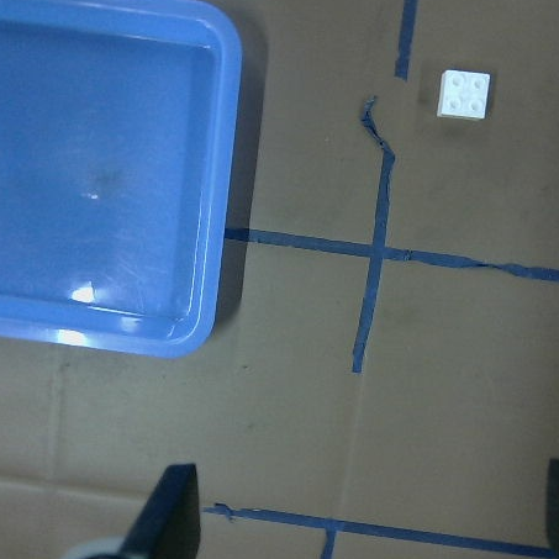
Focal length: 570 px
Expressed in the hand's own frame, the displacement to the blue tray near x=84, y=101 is 20.0 cm left, 15.4 cm up and 30.0 cm forward.
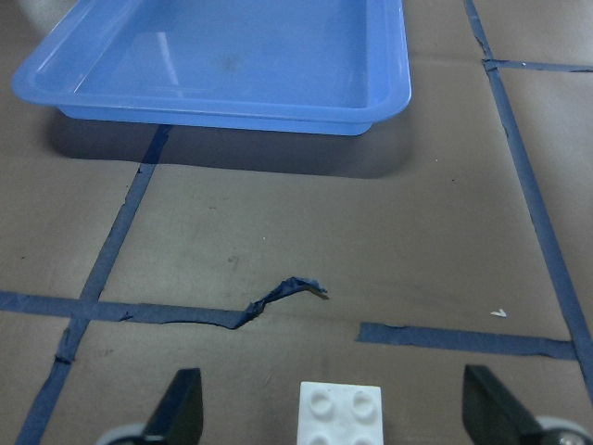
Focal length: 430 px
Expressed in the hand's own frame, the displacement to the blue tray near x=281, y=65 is 2.6 cm left, 16.2 cm up and 20.2 cm forward.
